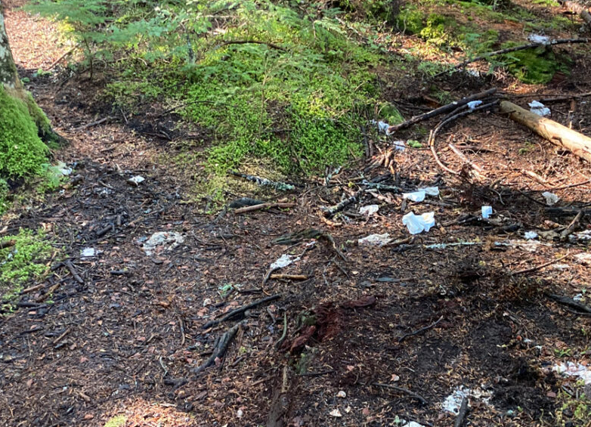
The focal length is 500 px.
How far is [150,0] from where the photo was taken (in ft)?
24.4

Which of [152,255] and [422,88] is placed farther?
[422,88]

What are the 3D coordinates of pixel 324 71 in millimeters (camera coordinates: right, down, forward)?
(374, -1862, 6641)

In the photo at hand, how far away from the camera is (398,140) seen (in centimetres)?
615

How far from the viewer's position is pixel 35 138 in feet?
15.8

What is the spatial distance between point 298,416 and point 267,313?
98 cm

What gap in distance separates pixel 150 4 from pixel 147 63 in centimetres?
98

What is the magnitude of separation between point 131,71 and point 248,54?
5.33 ft

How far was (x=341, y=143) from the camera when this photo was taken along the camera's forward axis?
5875 mm

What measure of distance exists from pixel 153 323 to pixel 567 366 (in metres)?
2.58

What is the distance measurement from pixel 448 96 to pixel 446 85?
33cm

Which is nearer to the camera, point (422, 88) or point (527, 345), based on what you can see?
point (527, 345)

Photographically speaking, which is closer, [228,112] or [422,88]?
[228,112]

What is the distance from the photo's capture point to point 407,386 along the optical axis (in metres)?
2.70

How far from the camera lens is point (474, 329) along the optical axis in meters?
3.07

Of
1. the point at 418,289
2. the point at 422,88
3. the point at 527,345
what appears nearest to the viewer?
the point at 527,345

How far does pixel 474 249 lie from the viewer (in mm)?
3988

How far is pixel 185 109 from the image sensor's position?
20.0 feet

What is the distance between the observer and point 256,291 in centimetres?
370

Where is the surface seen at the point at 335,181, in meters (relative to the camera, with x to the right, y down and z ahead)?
(0.42, -0.34, 5.27)

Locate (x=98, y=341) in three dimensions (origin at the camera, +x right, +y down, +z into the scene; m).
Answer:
(-1.34, 0.87, 3.30)

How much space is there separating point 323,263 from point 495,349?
4.62 ft

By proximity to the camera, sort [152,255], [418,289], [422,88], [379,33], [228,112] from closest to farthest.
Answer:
1. [418,289]
2. [152,255]
3. [228,112]
4. [422,88]
5. [379,33]
